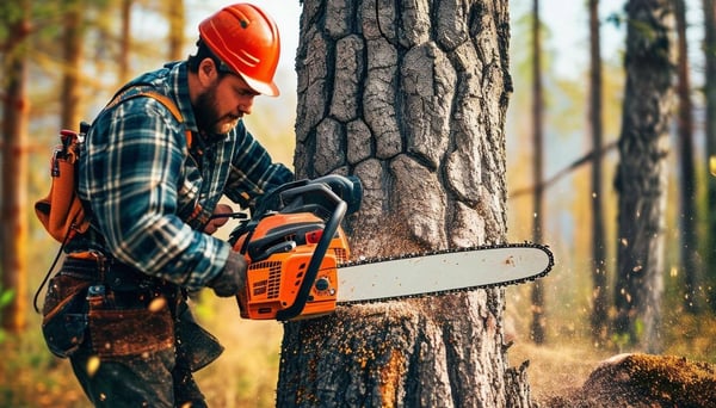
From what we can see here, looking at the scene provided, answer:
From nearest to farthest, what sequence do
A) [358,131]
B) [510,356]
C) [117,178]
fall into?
[117,178], [358,131], [510,356]

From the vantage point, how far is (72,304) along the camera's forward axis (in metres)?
2.70

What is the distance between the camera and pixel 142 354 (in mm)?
2686

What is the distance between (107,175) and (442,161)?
1.27m

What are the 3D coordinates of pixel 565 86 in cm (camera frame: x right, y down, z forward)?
(468, -266, 1628)

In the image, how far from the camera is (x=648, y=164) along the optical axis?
660 cm

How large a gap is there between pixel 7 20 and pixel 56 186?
868 centimetres

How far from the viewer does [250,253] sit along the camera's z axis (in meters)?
2.57

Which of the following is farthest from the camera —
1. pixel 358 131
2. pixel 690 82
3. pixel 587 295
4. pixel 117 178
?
pixel 690 82

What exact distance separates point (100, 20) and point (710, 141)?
28.2 ft

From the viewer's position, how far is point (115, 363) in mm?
2668

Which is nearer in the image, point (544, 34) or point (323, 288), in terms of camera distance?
point (323, 288)

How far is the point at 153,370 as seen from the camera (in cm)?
270

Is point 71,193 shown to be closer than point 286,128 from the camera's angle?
Yes

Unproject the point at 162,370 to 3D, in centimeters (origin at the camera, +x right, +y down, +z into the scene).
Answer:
(-74, 63, 273)

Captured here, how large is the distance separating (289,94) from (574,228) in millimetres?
24012

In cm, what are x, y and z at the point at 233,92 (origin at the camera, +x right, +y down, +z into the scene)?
(-46, -41, 266)

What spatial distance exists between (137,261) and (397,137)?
1.11 metres

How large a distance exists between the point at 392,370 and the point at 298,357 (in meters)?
0.40

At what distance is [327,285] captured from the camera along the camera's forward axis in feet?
8.43

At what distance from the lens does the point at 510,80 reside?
3197mm

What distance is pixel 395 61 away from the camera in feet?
9.57
